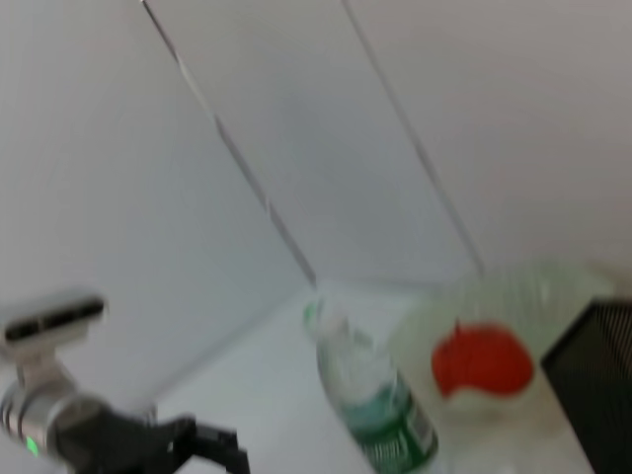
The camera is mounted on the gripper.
The nearer to the camera, of point (158, 179) and point (538, 309), is point (538, 309).
The image puts point (134, 376) at a depth of 90.8 cm.
A string stretched from point (134, 376) to point (538, 309) would measure 60.3 cm.
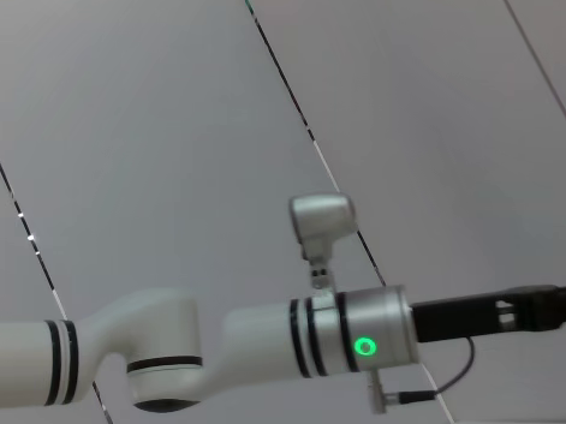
The nearer to the camera, of point (446, 178) and point (286, 234), is point (446, 178).
The image puts point (441, 16) at a depth of 73.8 cm.
A string stretched from point (55, 305) to point (189, 138) would measure 27.4 cm.
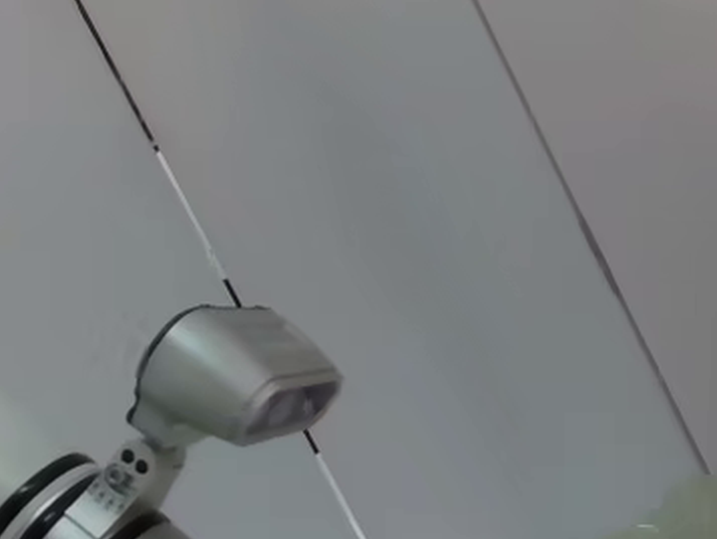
The nearer to the camera, of point (557, 272) and point (380, 477), is point (557, 272).
The image puts point (207, 77) at a depth of 93.1 cm.
A string stretched from point (380, 477) to point (489, 286) would measure 25.5 cm.
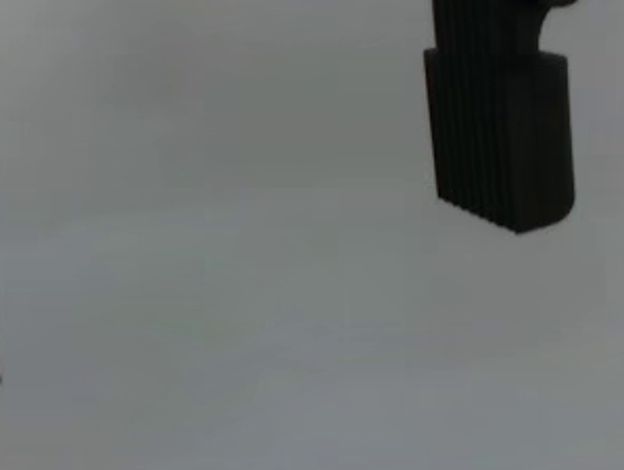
The image puts point (203, 136) at a depth of 22.3 cm.
A string stretched from point (382, 285) to point (243, 335) would measure 2.5 cm.
